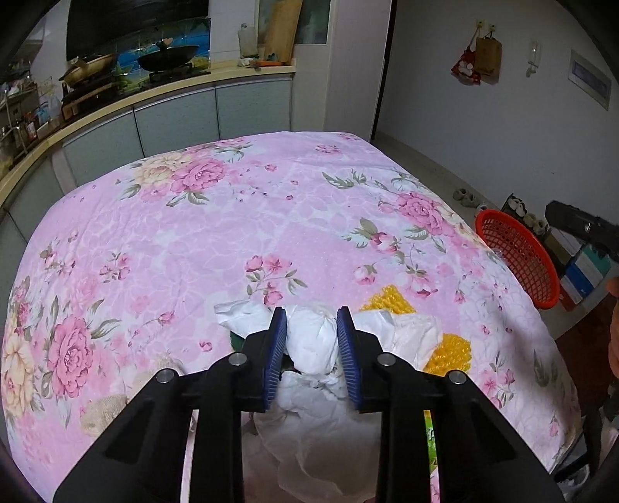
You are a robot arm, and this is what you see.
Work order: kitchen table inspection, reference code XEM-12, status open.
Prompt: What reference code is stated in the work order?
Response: XEM-12

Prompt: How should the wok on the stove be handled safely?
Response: By its handle, after checking for heat.

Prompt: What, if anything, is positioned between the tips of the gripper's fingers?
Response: A crumpled white plastic-like material.

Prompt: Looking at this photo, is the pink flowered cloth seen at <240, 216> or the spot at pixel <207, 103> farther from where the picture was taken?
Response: The spot at pixel <207, 103>

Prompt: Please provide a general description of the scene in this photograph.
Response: The photograph shows a domestic interior viewed from above a table with a floral covering, with black gripper fingers in the foreground. A kitchen counter with a wok on a stove is visible at the upper left. At the right, a red basket and various items stand near a pale wall.

